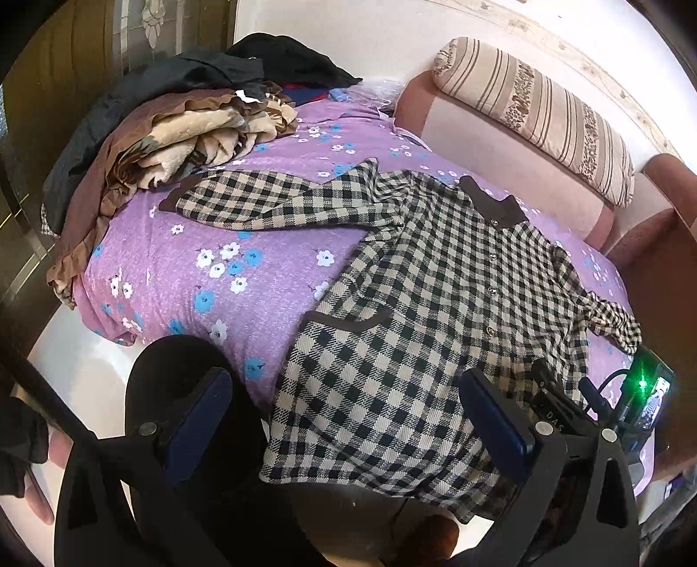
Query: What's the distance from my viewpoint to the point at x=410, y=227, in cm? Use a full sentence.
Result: The estimated depth of the point at x=410, y=227 from the camera is 40.5 cm.
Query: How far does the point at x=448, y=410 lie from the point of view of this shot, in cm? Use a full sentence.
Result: Relative to the camera, the point at x=448, y=410 sits at a depth of 24.5 cm.
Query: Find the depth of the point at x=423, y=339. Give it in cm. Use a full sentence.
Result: Seen from the camera, the point at x=423, y=339 lies at a depth of 28.2 cm.
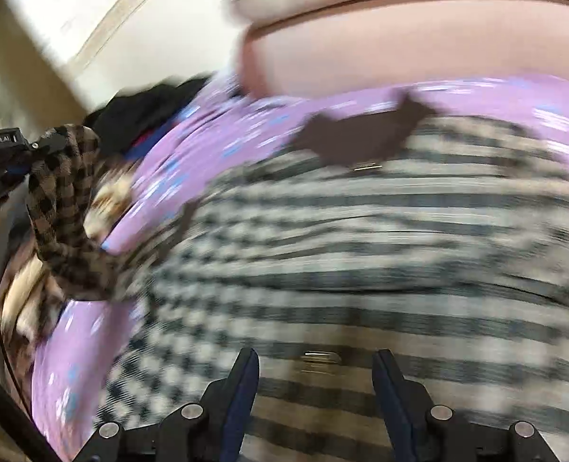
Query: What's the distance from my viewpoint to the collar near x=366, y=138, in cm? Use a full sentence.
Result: The estimated depth of the collar near x=366, y=138 from the camera is 29.9 cm.
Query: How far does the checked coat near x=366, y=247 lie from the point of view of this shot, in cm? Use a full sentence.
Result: Relative to the camera, the checked coat near x=366, y=247 sits at a depth of 21.9 cm.
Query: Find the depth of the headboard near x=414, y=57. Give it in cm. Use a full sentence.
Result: Seen from the camera, the headboard near x=414, y=57 lies at a depth of 40.9 cm.
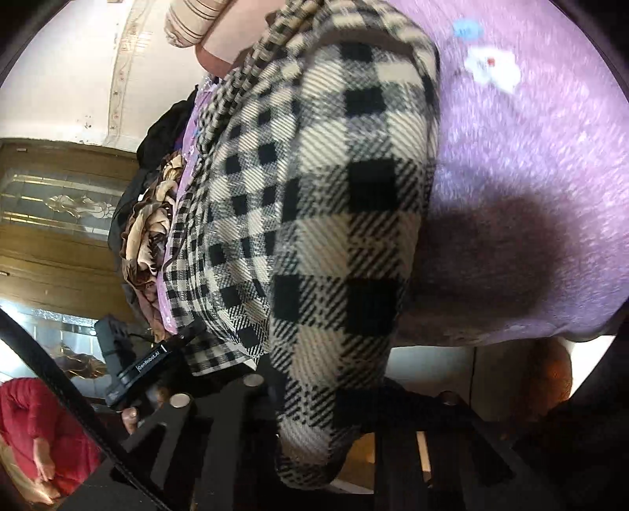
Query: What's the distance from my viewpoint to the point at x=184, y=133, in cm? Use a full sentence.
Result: The estimated depth of the point at x=184, y=133 from the camera is 73.6 cm.
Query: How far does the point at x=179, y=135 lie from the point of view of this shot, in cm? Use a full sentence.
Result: Relative to the camera, the point at x=179, y=135 sits at a depth of 76.6 cm.
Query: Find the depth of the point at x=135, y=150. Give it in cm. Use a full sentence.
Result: Seen from the camera, the point at x=135, y=150 lies at a depth of 105.2 cm.
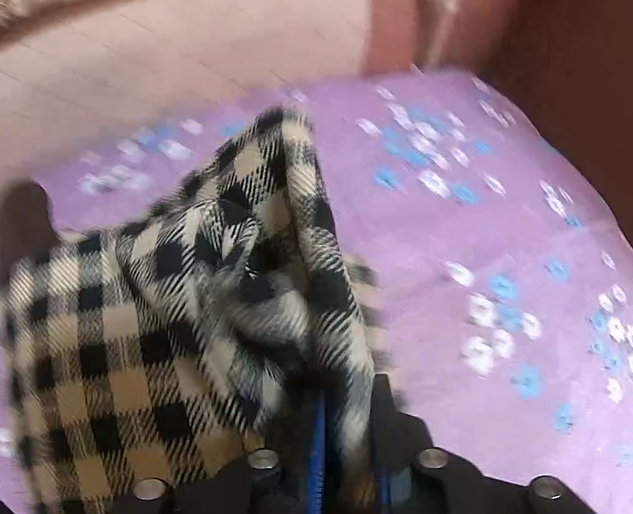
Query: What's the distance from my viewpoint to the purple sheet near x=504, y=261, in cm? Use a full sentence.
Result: The estimated depth of the purple sheet near x=504, y=261 from the camera is 30.2 cm.
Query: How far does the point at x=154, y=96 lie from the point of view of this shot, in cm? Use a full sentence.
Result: Relative to the camera, the point at x=154, y=96 sits at a depth of 35.4 cm.
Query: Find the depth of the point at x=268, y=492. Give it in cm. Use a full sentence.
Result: Seen from the camera, the point at x=268, y=492 lies at a depth of 6.3 cm.
